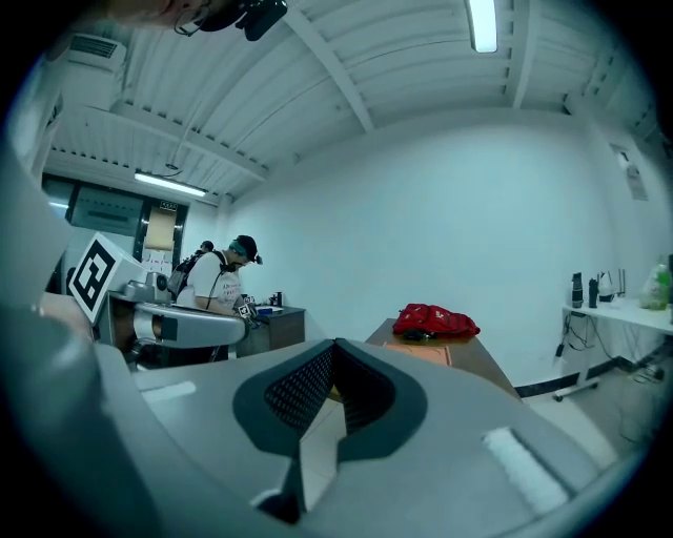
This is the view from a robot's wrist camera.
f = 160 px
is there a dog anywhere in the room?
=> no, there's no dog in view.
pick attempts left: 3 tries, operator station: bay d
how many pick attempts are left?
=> 3 tries
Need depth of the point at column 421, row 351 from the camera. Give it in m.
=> 0.50 m
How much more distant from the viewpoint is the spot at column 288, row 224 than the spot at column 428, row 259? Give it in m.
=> 0.83 m
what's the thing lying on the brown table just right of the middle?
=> it's a crumpled red item that looks like fabric, maybe a bag or a piece of clothing.
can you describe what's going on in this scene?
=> this is a fisheye view of a plain, pale-walled room with a gripper in the foreground. someone in a cap and white t-shirt is working at a desk on the left, and there are tables with various things on them around the room. long lights hang from the ceiling.
